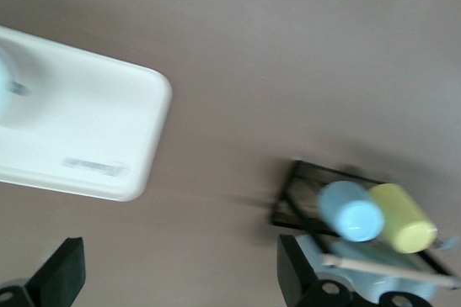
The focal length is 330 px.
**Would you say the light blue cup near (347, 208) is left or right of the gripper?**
right

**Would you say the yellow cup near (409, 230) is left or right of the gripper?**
right

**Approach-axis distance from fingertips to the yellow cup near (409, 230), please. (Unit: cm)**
27.4

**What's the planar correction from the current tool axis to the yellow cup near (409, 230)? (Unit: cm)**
right: 29.4; down: 11.7

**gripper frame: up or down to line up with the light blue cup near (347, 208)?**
down

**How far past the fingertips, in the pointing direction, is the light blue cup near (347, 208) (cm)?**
27.3

